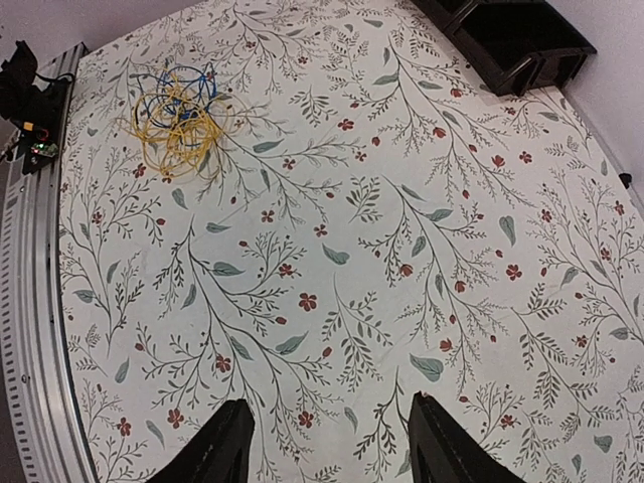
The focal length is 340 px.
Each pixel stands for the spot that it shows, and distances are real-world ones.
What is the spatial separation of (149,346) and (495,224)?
1.193 ft

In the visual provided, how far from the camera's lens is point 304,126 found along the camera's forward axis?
370 mm

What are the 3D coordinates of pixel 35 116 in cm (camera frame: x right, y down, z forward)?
(-42.5, -18.2, 36.0)

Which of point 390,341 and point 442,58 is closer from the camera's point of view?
point 390,341

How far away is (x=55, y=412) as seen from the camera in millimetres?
268

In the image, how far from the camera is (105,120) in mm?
405

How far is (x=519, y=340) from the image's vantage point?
276 millimetres

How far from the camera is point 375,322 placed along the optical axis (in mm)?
292

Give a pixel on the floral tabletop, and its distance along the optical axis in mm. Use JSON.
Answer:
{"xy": [403, 253], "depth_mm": 313}

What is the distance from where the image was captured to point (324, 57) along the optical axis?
0.41 m

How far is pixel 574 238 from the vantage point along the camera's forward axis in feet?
1.00

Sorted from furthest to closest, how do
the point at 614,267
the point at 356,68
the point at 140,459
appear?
the point at 356,68 → the point at 614,267 → the point at 140,459

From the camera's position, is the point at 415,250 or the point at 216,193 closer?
the point at 415,250

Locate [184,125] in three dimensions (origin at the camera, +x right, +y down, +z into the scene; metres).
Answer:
(-0.171, -0.140, 0.383)

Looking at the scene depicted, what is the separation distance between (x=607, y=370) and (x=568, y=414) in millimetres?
67

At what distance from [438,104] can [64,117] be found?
55.5cm

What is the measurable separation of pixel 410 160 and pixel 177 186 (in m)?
0.25

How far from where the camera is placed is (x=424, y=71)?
39.4 cm
